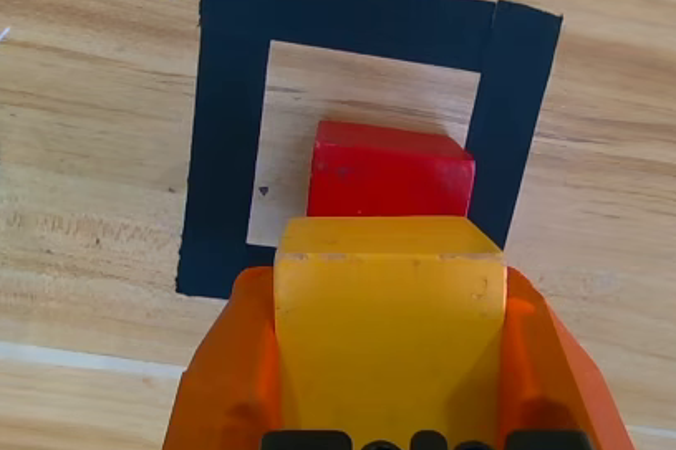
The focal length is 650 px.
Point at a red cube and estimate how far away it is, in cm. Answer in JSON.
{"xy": [391, 167], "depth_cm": 16.0}
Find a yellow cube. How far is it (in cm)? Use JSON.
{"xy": [391, 308], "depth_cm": 12.0}
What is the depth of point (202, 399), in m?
0.104
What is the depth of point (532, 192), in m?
0.204
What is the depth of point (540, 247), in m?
0.210
